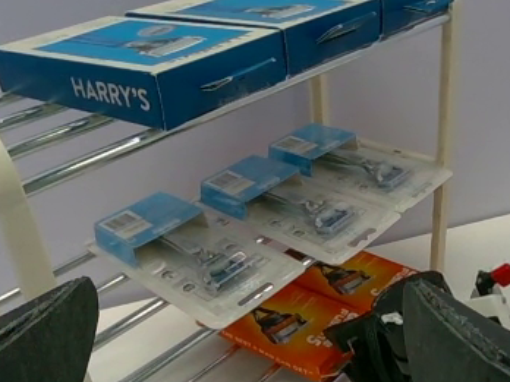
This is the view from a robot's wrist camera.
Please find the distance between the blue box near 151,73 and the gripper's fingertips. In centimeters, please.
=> about 19.9 centimeters
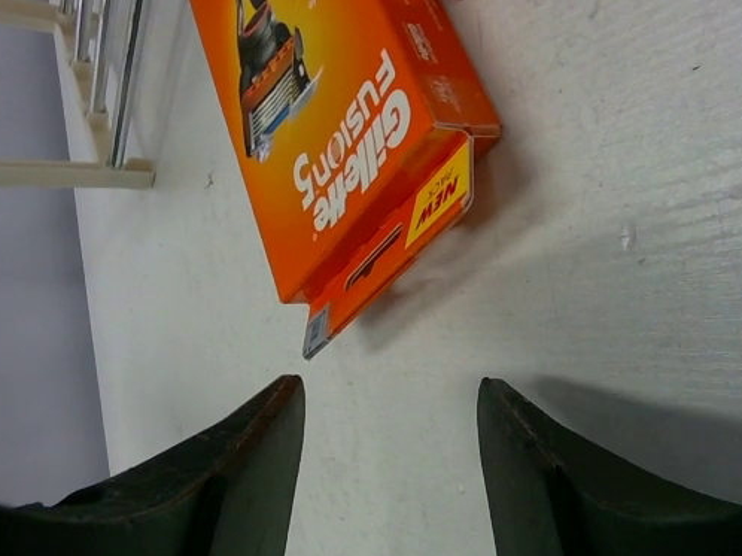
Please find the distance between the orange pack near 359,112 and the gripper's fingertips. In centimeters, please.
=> about 7.6 centimeters
